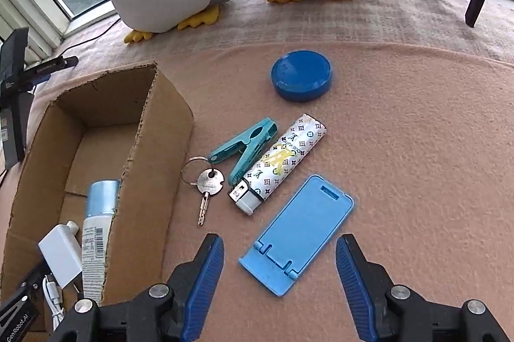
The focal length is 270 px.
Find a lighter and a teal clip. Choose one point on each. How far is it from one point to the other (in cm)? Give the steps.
Lighter: pixel (278, 162), depth: about 18.0 cm
Teal clip: pixel (252, 141), depth: about 19.1 cm
Offset across the image: about 2.4 cm
Depth offset = 19.1 - 18.0 = 1.1 cm
Distance = sqrt(offset across the image^2 + depth offset^2) = sqrt(2.4^2 + 1.1^2) = 2.6 cm
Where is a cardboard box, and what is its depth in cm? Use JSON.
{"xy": [124, 125], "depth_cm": 24.3}
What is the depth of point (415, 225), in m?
0.15
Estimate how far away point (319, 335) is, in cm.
14.2
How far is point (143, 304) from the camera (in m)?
0.07
